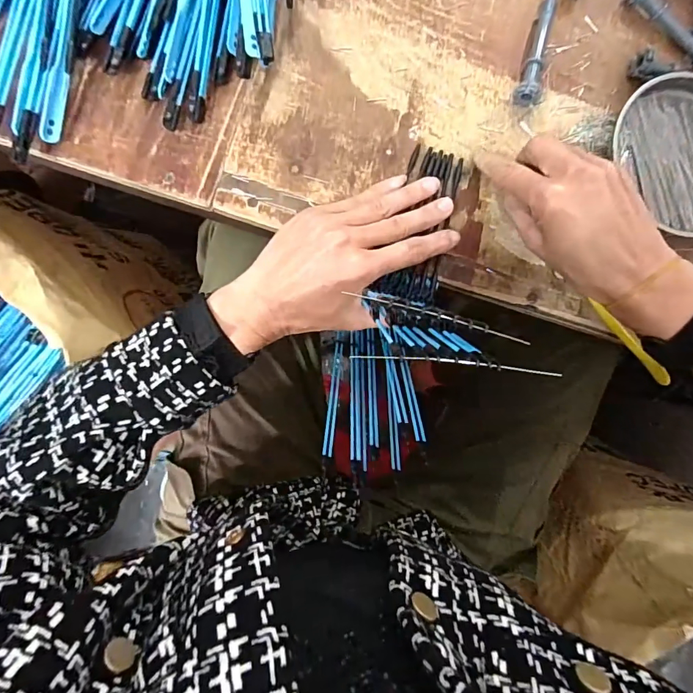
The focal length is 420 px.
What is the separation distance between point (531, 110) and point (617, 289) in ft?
0.562

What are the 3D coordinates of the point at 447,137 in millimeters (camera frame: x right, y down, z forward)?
(81, -168, 323)

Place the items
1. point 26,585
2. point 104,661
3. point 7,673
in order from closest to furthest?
point 7,673, point 104,661, point 26,585

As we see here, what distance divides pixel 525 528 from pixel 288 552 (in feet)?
0.884

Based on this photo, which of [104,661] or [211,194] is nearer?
[104,661]

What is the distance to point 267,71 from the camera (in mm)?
308

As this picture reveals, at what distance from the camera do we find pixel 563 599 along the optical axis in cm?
50.8

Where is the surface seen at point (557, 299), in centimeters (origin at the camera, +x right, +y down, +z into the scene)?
(17.4, -4.0, 33.8)

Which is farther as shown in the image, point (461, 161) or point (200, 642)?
point (461, 161)

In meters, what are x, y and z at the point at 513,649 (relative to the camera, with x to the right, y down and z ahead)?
(0.085, 0.151, 0.222)

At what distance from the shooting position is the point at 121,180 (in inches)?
11.93

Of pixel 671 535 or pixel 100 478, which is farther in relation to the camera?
pixel 671 535

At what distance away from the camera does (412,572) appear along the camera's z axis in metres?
0.256

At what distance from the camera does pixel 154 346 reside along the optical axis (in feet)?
0.948

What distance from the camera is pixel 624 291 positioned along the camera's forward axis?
0.869 feet

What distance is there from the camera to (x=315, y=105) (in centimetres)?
31.3

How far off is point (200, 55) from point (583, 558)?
0.636 m

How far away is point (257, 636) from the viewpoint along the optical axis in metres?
0.190

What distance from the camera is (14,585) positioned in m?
0.251

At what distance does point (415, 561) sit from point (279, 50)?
0.369 m

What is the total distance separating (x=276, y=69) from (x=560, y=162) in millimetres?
217

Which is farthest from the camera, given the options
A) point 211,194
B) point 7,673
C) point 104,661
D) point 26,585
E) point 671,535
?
point 671,535

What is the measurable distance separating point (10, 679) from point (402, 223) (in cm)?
30.3
